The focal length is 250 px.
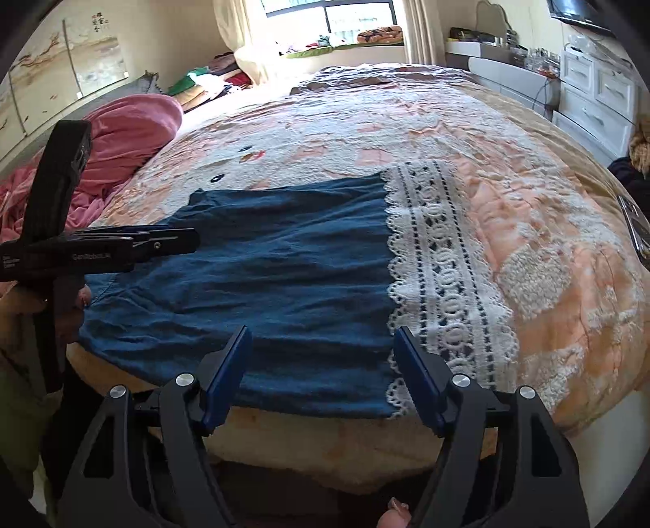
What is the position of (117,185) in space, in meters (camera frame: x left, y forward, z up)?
(0.717, 0.615, 0.285)

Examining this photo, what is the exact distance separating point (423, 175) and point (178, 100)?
2.403 metres

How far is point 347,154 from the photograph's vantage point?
1.011ft

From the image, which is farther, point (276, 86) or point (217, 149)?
point (276, 86)

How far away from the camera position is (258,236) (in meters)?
0.206

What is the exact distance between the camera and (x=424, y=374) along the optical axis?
0.079 meters

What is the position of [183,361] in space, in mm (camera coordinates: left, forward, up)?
(92, 138, -62)

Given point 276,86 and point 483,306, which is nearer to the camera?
point 483,306

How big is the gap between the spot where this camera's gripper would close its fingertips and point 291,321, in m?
0.023

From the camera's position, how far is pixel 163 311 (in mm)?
164

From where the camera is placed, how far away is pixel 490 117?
0.341 m

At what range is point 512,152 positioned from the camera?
0.244 metres

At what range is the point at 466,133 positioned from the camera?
290 mm

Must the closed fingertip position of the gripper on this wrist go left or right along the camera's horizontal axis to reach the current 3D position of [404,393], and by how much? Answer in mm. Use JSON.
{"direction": "right", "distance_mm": 38}

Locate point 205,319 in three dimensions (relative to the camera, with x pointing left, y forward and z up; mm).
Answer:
(79, 152, -35)

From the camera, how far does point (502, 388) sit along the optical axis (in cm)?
8.6

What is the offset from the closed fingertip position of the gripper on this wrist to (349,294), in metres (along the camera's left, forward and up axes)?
(-0.014, 0.015, 0.021)

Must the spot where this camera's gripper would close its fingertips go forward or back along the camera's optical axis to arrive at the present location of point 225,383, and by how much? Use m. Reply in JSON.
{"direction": "back", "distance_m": 0.050}

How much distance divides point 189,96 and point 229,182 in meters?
2.126

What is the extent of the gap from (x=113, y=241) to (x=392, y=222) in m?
0.182

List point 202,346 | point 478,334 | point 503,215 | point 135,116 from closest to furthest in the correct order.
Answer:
1. point 478,334
2. point 202,346
3. point 503,215
4. point 135,116

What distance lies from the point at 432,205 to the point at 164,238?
0.191 m

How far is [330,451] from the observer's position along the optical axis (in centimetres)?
11.5

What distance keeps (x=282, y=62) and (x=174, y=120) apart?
2.027 m

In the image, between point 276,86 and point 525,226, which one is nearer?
point 525,226

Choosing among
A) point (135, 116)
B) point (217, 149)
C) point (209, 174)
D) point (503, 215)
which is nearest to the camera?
point (503, 215)

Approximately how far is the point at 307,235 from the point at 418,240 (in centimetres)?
8.0
